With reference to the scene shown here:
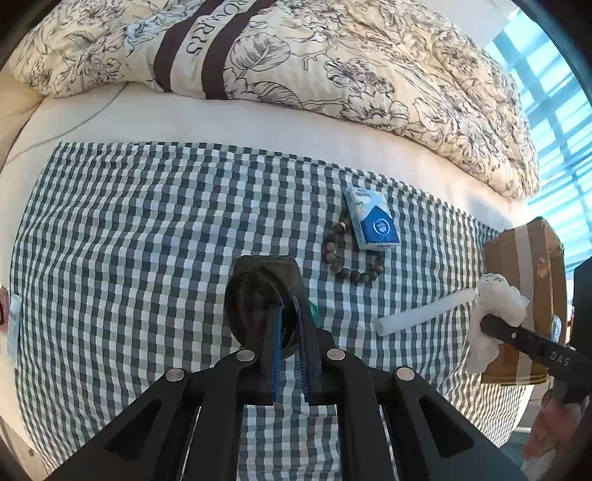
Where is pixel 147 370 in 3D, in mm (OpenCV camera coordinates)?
(-141, 118, 172)

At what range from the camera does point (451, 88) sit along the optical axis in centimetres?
31.9

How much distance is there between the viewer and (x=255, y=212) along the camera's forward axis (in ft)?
0.778

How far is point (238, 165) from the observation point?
0.246 m

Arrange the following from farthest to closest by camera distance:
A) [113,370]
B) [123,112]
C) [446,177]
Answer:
[446,177] > [123,112] > [113,370]

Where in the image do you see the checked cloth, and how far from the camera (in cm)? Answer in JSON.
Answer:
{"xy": [147, 229], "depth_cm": 20.6}

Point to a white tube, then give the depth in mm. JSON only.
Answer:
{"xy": [425, 313], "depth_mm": 253}

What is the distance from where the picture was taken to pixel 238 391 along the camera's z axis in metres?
0.063

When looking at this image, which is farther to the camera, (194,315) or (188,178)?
(188,178)

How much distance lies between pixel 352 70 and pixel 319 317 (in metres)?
0.356

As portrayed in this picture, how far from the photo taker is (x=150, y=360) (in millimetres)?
176

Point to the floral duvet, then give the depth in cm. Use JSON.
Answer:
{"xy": [333, 66], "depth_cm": 25.3}

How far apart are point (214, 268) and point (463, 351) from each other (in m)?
0.380

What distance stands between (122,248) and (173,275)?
0.068 m

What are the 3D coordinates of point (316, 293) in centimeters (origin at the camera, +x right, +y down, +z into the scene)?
(2.9, 4.2, 23.0)

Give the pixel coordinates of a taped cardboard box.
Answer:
(525, 281)

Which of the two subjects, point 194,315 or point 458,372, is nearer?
point 194,315

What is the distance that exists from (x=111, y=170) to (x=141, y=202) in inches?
2.97

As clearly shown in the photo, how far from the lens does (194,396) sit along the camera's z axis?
0.061 meters

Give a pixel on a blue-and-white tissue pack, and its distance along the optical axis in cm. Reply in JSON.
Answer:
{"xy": [372, 219], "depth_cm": 23.8}

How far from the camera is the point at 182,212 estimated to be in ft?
0.719

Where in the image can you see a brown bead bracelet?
[352,259]

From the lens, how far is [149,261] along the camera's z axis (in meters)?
0.199
